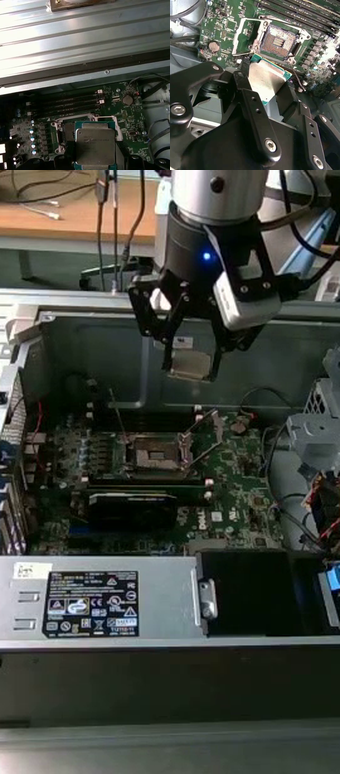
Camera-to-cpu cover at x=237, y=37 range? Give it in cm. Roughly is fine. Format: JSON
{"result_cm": 26}
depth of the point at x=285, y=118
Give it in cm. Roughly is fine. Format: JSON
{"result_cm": 12}
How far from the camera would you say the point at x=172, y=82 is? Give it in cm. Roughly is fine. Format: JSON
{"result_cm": 8}
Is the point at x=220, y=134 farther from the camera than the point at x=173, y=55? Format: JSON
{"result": false}
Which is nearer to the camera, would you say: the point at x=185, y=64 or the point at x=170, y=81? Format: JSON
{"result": "point at x=170, y=81"}
